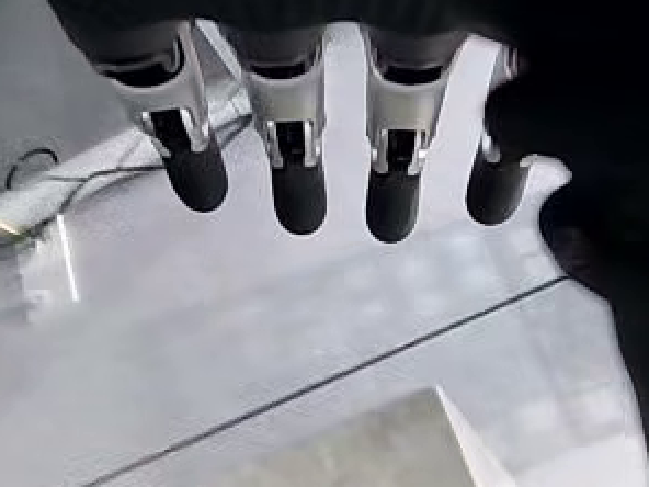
The distance between the lens and point <584, 159> is 63 millimetres.
The distance between the lens and point <154, 387> is 874 millimetres.
The distance between the lens and point <97, 132> is 1047 millimetres.
The distance between the lens and point <575, 134> is 62 millimetres.
The distance between the lens and point <178, 295> is 918 millimetres.
The distance between the lens and point <58, 281> is 977 millimetres.
The distance separating point <178, 295> and point <58, 281> is roughly 187 millimetres.
